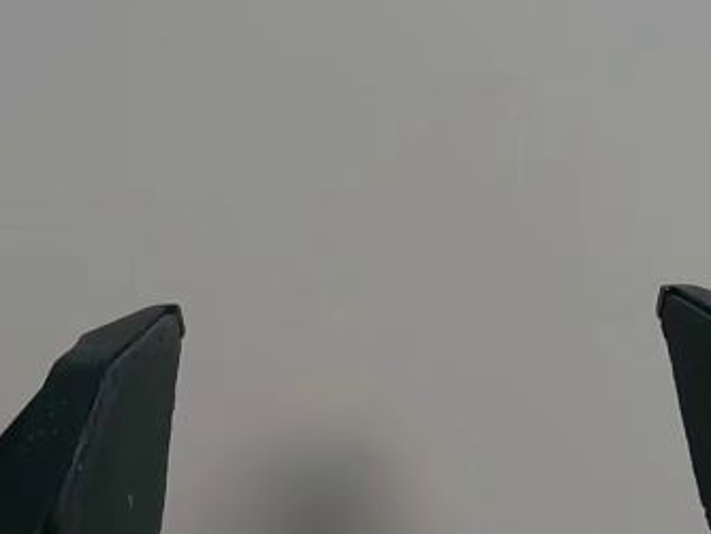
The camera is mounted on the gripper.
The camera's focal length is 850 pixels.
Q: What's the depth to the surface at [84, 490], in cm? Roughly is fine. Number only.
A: 8
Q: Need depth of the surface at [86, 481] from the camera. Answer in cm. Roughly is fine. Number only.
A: 9
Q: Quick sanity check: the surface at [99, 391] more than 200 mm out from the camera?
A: No
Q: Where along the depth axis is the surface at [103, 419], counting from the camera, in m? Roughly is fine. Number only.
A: 0.09
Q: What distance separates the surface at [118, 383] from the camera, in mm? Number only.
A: 99
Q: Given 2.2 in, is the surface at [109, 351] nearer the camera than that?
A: No
